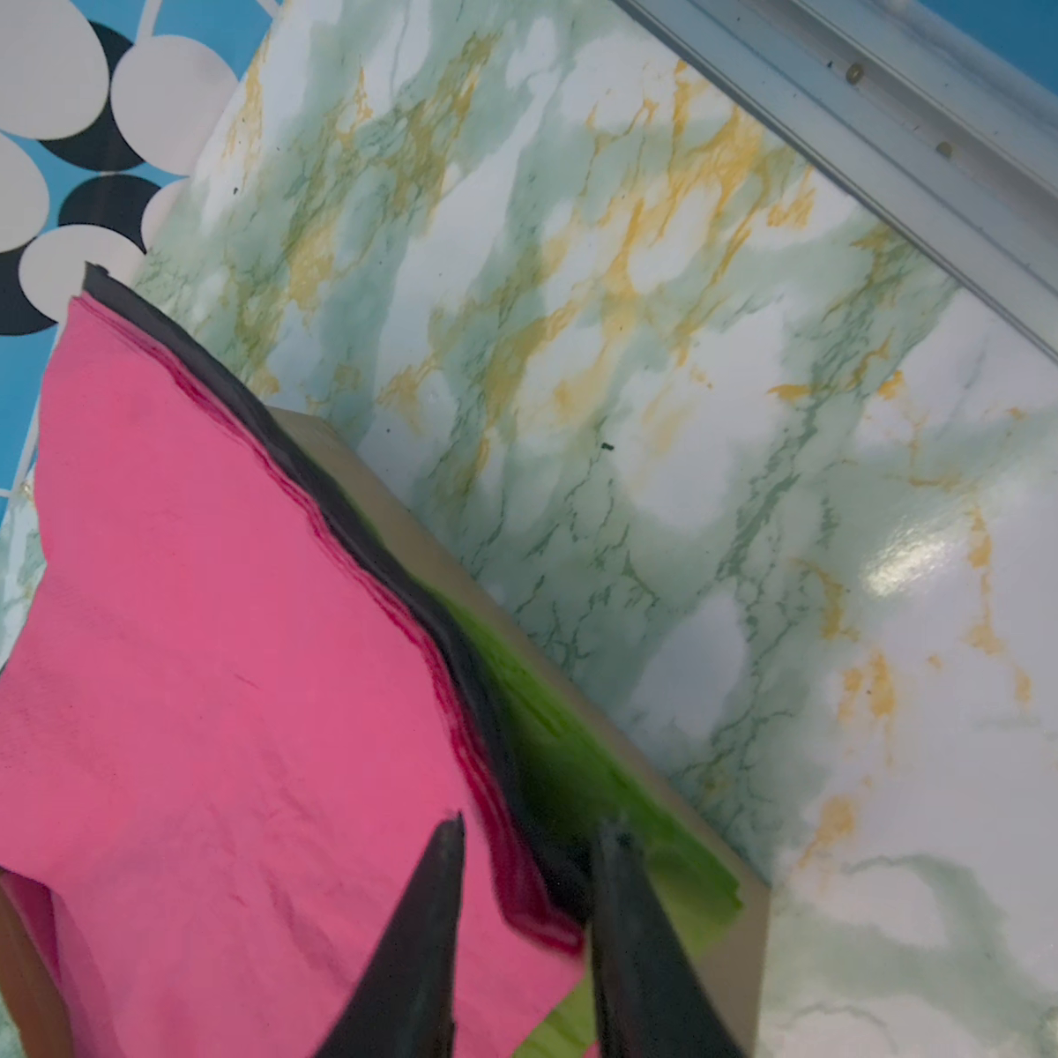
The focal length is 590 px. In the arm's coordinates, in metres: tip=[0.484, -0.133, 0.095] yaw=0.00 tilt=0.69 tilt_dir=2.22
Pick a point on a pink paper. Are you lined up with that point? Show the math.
Pink paper: at (213, 773)
Spot straight below the gripper: (516, 848)
Error right in the image ~ -0.120 m
Error up in the image ~ -0.017 m (measured parallel to the ground, though from here the point appears above the landing spot)
Image right, in the arm's axes = (cos(yaw), sin(yaw)) = (cos(0.00), sin(0.00)) = (1.000, 0.000)
Image up, in the arm's axes = (-sin(yaw), cos(yaw)) = (0.000, 1.000)
Move = error right * image right + error up * image up = -0.120 * (1.000, 0.000) + (-0.017) * (0.000, 1.000) = (-0.120, -0.017) m
Goal = tip + move = (0.484, -0.133) + (-0.120, -0.017) = (0.364, -0.150) m
Length of the move = sqrt((-0.120)**2 + (-0.017)**2) = 0.121 m
Lined up (within 0.02 m)? 0.121 >= 0.02, so no
